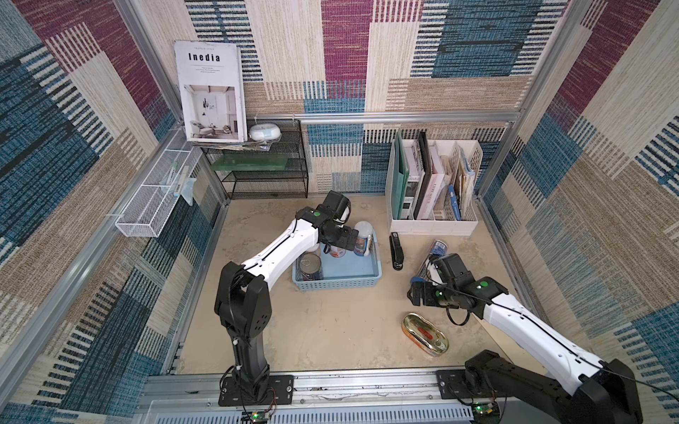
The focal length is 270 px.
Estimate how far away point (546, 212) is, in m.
0.879
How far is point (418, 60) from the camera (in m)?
0.830
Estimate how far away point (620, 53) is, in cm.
63.1
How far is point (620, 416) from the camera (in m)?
0.417
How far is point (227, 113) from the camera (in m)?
0.804
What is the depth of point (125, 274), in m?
0.704
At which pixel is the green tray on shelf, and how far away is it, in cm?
(256, 161), 107.3 cm
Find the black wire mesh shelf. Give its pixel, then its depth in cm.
(291, 182), 121.4 cm
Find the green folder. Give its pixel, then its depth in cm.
(400, 171), 86.4 cm
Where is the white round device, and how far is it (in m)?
(269, 131), 0.883 m
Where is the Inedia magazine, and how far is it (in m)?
(213, 85), 0.781 m
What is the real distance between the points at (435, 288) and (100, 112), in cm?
93.8
